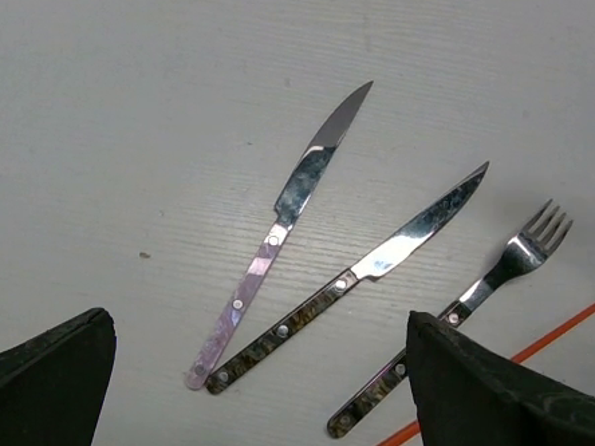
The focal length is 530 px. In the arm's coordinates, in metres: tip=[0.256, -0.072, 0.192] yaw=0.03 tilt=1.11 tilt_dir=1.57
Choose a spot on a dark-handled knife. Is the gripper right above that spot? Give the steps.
Dark-handled knife: at (422, 228)
Spot straight below the gripper: (251, 353)
Error right in the picture ≈ 0.110 m
Error up in the picture ≈ 0.081 m
Picture right, in the arm's axes = (cos(yaw), sin(yaw)) = (cos(0.03), sin(0.03)) = (1.000, 0.030)
Picture up, in the arm's axes = (-sin(yaw), cos(yaw)) = (-0.030, 1.000)
Move = error right × picture right + error up × picture up = 0.110 × (1.000, 0.030) + 0.081 × (-0.030, 1.000) = (0.108, 0.084) m
New position = tip + move = (0.256, -0.072) + (0.108, 0.084) = (0.364, 0.012) m
Length of the move = √(0.108² + 0.084²) = 0.137 m
Lined up (within 0.02 m)? 0.137 ≥ 0.02, so no
